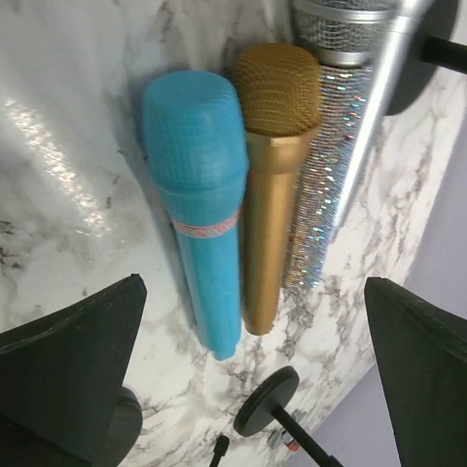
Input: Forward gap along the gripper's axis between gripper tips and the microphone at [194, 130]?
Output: 4.4 cm
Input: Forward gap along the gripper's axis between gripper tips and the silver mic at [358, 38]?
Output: 10.4 cm
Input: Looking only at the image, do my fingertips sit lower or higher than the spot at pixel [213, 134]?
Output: lower
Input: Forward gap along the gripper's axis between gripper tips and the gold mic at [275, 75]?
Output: 7.9 cm
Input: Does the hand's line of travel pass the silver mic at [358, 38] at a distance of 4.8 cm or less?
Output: no
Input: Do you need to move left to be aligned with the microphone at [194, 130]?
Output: yes
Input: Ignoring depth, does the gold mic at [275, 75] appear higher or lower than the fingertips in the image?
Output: higher
